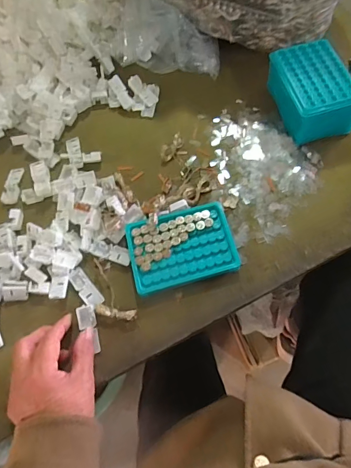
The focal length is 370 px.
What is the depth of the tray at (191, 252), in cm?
47.4
